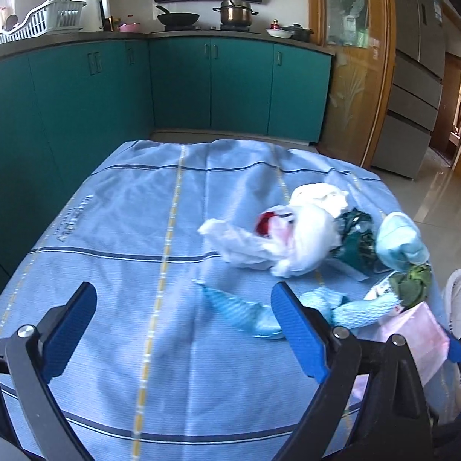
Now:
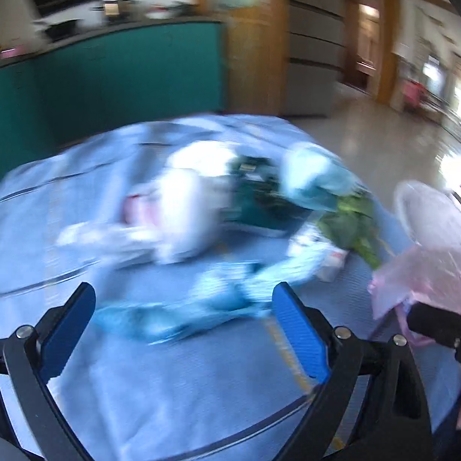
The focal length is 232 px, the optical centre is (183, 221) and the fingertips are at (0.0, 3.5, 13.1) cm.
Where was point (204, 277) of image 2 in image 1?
[310, 295]
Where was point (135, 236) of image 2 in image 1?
[266, 246]
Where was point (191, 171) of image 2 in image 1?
[324, 211]
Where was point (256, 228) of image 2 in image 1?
[350, 269]
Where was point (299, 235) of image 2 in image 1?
[376, 285]
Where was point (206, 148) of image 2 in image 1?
[327, 191]
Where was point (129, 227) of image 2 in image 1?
[264, 238]
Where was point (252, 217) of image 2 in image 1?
[351, 259]
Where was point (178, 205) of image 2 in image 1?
[311, 234]
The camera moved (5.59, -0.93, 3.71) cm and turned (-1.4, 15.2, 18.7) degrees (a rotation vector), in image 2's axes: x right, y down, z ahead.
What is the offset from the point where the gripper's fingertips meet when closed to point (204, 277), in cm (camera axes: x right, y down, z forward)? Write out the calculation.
In image 1: (310, 295)
Lens distortion: too large to triangulate
Depth by eye ~ 14.3 cm
Right of the camera = (x - centre x) * depth / focal length = (204 - 183) * 14.3 / 232 = 1.3 cm
Down from the camera = (y - centre y) * depth / focal length = (277 - 221) * 14.3 / 232 = 3.5 cm
Offset = (right, down, depth) - fingertips = (1.3, 3.5, 14.3) - (0.0, 3.5, 13.1) = (1.3, 0.0, 1.2) cm
Between the fingers? maybe
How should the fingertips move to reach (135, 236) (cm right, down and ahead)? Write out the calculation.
In image 1: (266, 246)
Lens distortion: too large to triangulate
Depth by eye ~ 16.5 cm
Right of the camera = (x - centre x) * depth / focal length = (135 - 183) * 16.5 / 232 = -3.4 cm
Down from the camera = (y - centre y) * depth / focal length = (236 - 221) * 16.5 / 232 = 1.1 cm
Offset = (right, down, depth) - fingertips = (-3.4, 1.1, 16.5) - (0.0, 3.5, 13.1) = (-3.4, -2.4, 3.4) cm
Between the fingers? no
